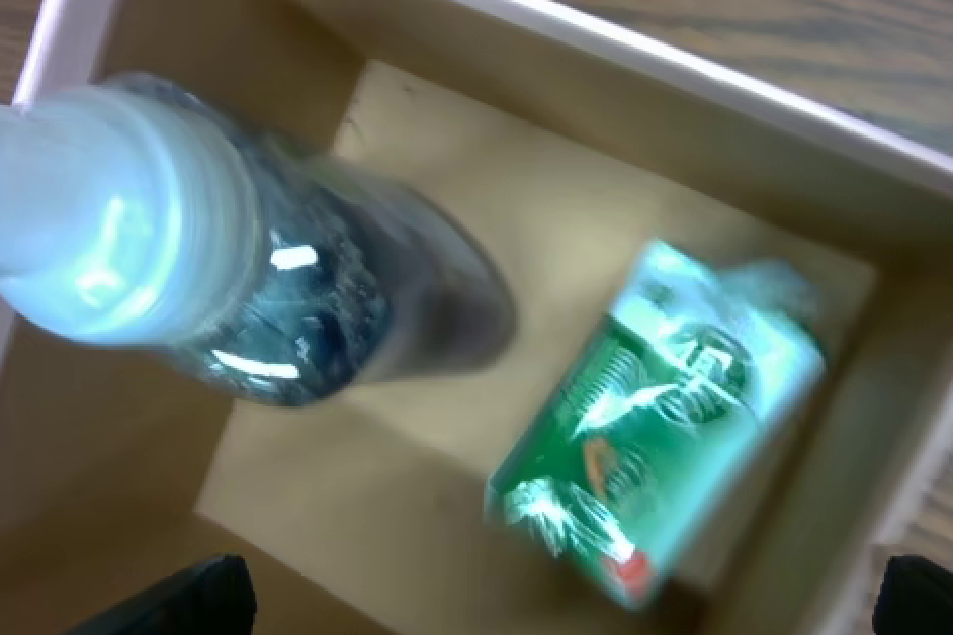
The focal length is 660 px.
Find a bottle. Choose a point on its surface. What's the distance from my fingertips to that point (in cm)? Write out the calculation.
Where the fingertips would meet: at (553, 596), depth ≈ 9.5 cm
Bottle: at (189, 243), depth ≈ 10.8 cm
Forward = object depth - fingertip depth = 10.8 - 9.5 = 1.3 cm
Right of the fingertips ≈ -6.0 cm
Down from the fingertips ≈ -5.3 cm
Total distance = √(forward² + right² + down²) = √(1.3² + (-6.0)² + (-5.3)²) = 8.1 cm
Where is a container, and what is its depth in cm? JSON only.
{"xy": [170, 462], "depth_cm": 22.6}
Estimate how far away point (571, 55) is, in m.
0.128
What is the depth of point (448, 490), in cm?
22.8
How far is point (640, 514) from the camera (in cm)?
17.6
